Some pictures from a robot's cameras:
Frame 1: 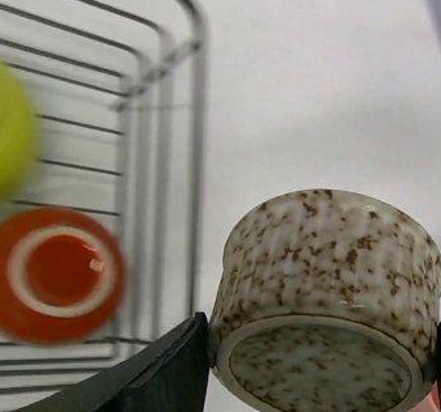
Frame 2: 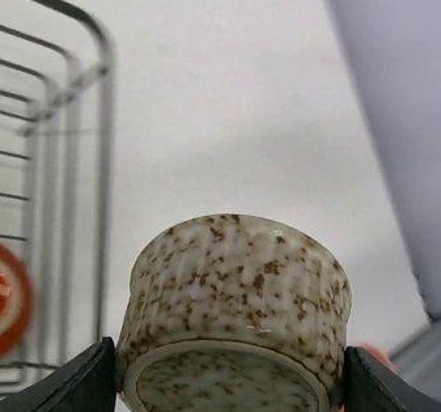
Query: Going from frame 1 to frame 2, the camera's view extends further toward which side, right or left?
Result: right
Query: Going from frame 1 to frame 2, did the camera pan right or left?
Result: right
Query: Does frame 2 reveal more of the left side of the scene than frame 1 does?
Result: no
